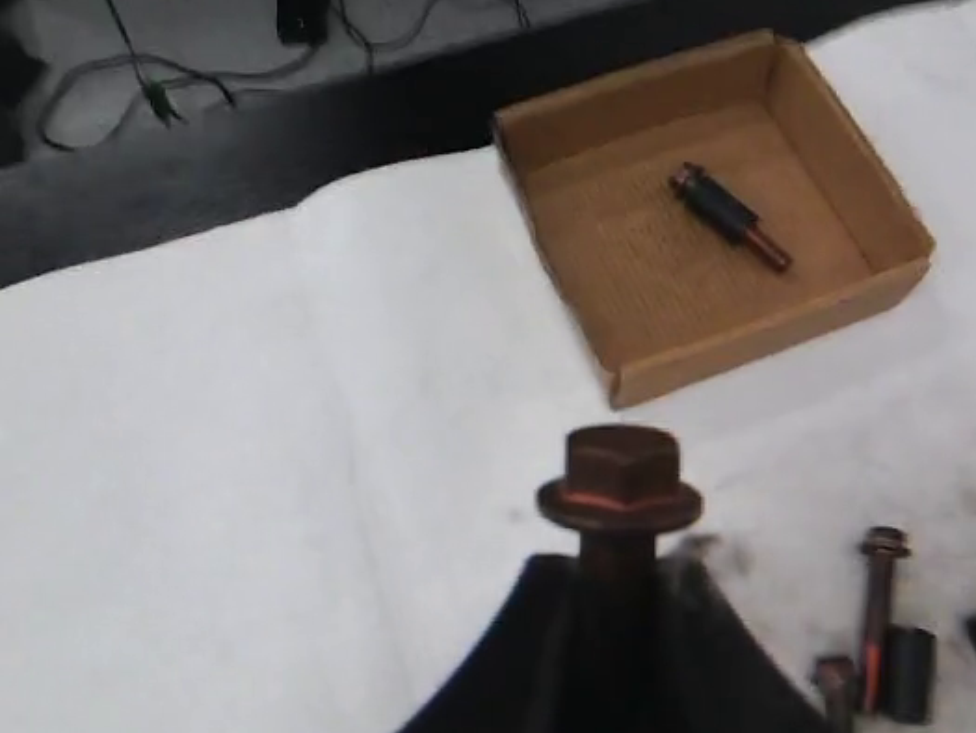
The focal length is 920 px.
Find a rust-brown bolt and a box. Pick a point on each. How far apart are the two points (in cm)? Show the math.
Rust-brown bolt: at (837, 678), depth ≈ 35.1 cm
Box: at (675, 307), depth ≈ 41.8 cm
Gap in the image plane ≈ 15.5 cm
Depth gap = 41.8 - 35.1 = 6.7 cm
Distance = sqrt(gap in the image plane^2 + depth gap^2) = sqrt(15.5^2 + 6.7^2) = 16.9 cm
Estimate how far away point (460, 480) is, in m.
0.383
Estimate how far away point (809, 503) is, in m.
0.382
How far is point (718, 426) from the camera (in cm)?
39.5
